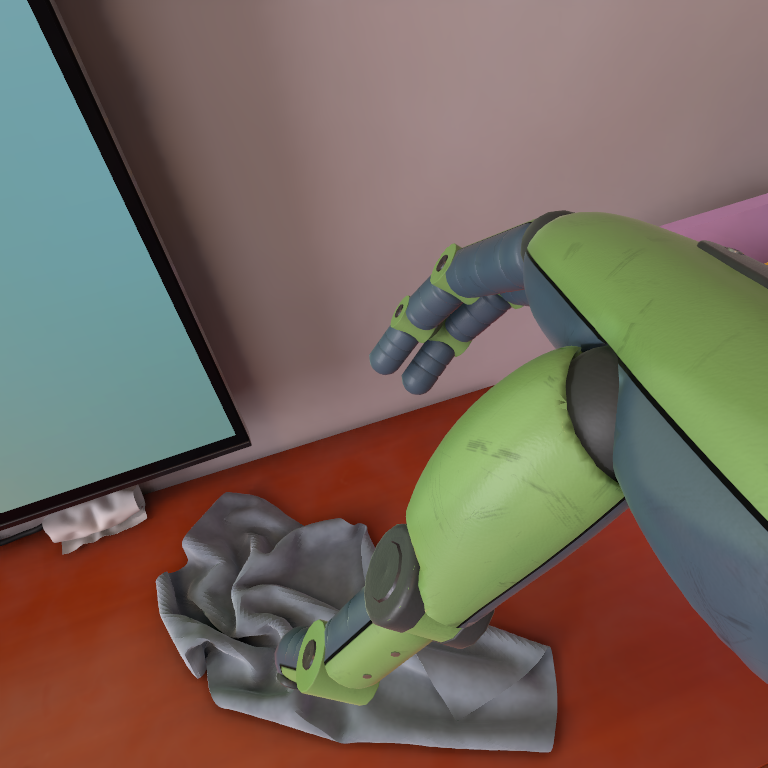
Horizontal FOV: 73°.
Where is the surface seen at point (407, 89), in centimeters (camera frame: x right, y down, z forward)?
(1.6, -19.7, 34.7)

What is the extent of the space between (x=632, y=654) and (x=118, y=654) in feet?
1.243

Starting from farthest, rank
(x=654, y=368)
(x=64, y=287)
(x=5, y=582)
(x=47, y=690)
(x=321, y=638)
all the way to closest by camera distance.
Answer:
(x=5, y=582) > (x=47, y=690) > (x=64, y=287) > (x=321, y=638) > (x=654, y=368)

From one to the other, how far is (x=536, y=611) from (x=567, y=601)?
0.082 ft

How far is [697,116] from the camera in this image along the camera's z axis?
0.427 meters

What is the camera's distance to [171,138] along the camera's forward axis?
0.324m

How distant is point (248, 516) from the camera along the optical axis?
464mm

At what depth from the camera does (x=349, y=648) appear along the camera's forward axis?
0.117 m

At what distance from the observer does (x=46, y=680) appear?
39.2cm

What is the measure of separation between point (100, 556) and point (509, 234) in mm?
477

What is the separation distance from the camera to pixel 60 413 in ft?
1.117

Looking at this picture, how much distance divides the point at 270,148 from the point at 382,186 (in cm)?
8.5

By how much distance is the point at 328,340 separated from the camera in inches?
18.15

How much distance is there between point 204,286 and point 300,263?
75mm

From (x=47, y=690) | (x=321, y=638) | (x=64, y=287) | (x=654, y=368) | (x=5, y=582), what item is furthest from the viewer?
(x=5, y=582)

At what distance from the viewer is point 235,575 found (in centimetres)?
42.6

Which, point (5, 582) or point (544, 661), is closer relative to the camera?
point (544, 661)

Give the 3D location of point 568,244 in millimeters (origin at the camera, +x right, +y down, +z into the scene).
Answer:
(36, -27, 101)

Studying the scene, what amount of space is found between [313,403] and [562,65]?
1.119ft

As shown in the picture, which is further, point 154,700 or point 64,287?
point 154,700

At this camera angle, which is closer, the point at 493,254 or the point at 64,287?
the point at 493,254

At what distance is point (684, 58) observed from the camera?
15.42 inches

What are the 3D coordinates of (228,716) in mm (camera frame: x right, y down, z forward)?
(-108, 231, 360)
